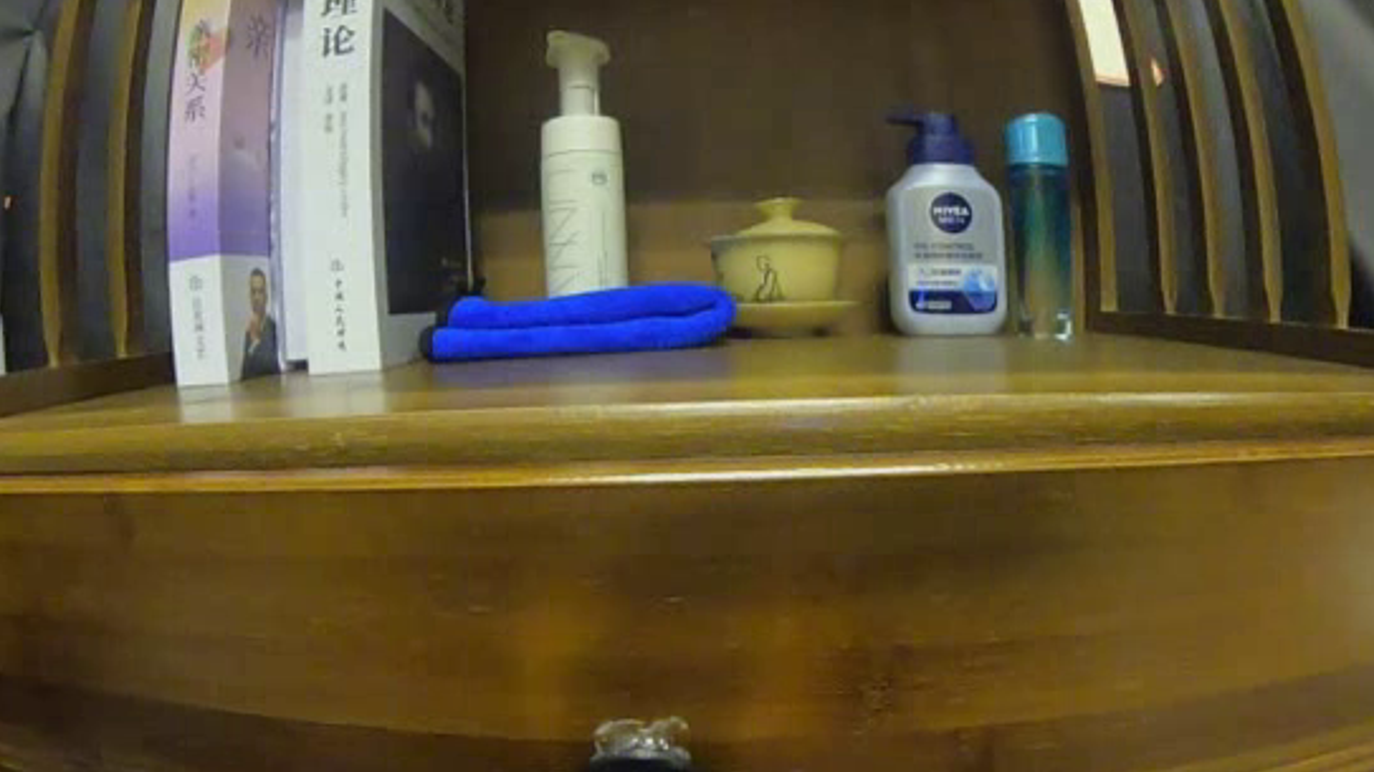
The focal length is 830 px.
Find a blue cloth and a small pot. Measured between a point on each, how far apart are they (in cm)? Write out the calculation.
Blue cloth: at (646, 317), depth ≈ 35.8 cm
Small pot: at (783, 259), depth ≈ 40.3 cm
Offset across the image ≈ 8.3 cm
Depth offset = 40.3 - 35.8 = 4.5 cm
Total distance = √(offset across the image² + depth offset²) = √(8.3² + 4.5²) = 9.4 cm
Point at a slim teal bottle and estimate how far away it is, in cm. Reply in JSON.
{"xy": [1028, 140], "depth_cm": 37.8}
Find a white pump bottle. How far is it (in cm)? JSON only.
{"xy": [580, 140], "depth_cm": 39.0}
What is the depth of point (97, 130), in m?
0.298
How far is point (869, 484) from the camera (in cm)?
14.8
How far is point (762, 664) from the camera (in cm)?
15.7
